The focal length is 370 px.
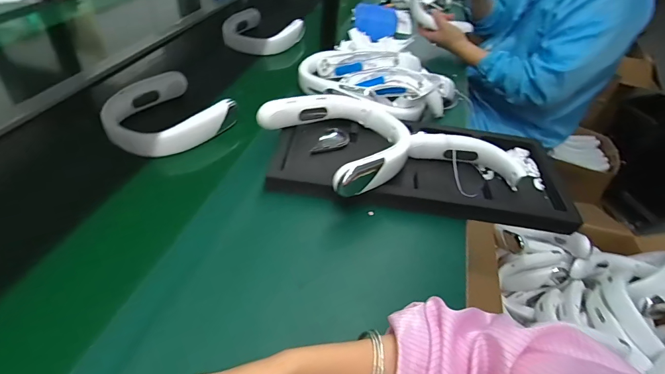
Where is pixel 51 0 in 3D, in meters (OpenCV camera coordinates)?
(-0.858, -0.567, 1.141)

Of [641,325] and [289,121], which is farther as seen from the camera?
[641,325]

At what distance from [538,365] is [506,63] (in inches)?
31.97

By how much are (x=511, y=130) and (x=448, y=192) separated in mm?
688

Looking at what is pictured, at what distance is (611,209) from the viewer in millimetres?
2268

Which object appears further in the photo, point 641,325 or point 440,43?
point 440,43

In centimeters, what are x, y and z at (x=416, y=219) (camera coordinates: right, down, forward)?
(12.6, 4.8, 56.2)

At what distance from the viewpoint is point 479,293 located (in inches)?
34.89

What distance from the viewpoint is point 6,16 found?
109.5 centimetres

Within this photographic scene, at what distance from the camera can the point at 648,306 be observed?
2.783 ft

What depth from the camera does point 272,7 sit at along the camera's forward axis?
1.674m

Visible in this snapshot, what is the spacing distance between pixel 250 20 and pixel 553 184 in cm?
90.5

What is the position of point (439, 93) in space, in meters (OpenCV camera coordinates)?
(0.227, -0.197, 0.793)

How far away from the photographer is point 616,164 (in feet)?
6.370

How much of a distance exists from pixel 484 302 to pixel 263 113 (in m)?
0.673

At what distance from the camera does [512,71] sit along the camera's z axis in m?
0.930

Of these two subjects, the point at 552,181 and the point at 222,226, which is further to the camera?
the point at 552,181

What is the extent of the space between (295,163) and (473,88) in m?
0.760

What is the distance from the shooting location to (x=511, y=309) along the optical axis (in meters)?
0.927

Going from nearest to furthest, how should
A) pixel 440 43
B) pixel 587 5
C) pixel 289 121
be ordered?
1. pixel 289 121
2. pixel 587 5
3. pixel 440 43

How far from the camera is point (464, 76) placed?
3.436ft

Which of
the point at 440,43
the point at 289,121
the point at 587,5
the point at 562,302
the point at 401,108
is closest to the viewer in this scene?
the point at 289,121

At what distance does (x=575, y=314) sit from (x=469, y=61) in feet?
2.228
